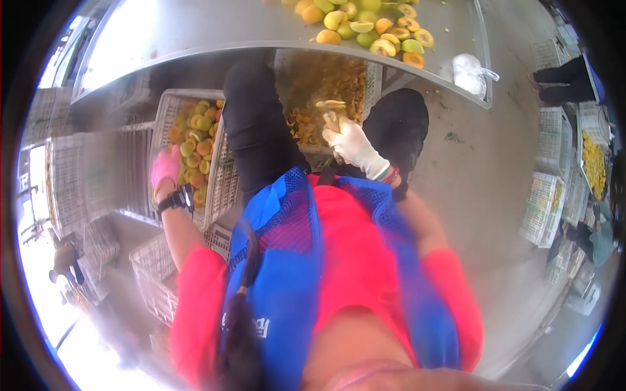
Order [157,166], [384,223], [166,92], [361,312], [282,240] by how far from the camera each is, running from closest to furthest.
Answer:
1. [361,312]
2. [282,240]
3. [384,223]
4. [157,166]
5. [166,92]

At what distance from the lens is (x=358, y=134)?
1.170 feet

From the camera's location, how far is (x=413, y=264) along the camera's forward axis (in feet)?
0.815

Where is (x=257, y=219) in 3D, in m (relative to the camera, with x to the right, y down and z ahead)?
(-0.113, 0.033, 0.342)

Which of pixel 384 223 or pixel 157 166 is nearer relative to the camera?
pixel 384 223

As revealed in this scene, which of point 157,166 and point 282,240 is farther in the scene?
point 157,166

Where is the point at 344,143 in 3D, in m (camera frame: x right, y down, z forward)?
(0.043, -0.105, 0.362)

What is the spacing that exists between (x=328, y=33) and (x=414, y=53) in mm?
227

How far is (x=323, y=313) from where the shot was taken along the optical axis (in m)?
0.175

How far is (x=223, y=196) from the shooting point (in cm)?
79.9

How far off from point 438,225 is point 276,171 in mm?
978

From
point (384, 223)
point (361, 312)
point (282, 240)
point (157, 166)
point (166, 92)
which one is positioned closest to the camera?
point (361, 312)

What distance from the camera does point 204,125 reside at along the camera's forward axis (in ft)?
2.139

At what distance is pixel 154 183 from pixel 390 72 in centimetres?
87.0

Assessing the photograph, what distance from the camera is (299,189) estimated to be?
36.7cm

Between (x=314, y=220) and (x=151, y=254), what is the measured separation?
0.761 metres

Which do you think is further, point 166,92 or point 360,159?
point 166,92

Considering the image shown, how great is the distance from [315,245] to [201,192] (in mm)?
729

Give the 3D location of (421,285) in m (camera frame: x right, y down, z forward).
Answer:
(0.127, 0.108, 0.214)

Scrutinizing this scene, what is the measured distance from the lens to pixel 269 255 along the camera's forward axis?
0.229 metres

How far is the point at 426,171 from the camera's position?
2.996 ft

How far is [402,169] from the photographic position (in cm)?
47.8

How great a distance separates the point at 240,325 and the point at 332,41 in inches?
22.97
